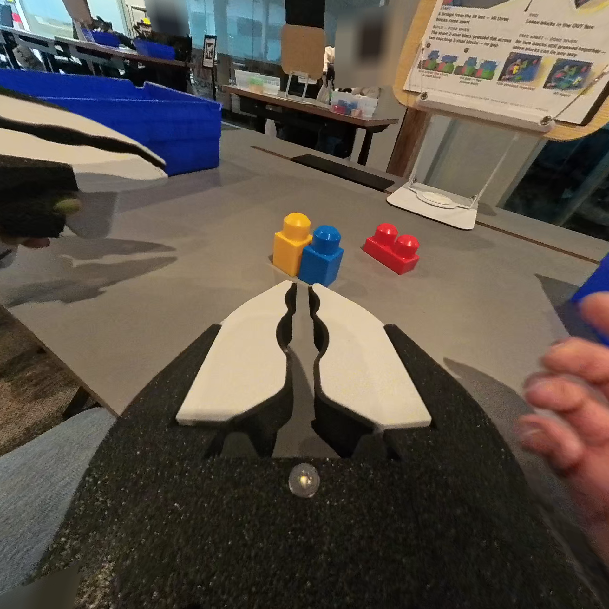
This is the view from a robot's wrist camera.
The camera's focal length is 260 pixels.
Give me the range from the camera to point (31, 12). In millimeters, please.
~3813 millimeters.
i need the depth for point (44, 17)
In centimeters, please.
~377.6 centimeters.
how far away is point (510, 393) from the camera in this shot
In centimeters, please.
~20.1 centimeters.
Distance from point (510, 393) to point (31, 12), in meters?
~7.118 meters.
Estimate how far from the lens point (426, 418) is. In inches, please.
~2.5 inches.
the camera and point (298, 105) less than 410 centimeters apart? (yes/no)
Yes.
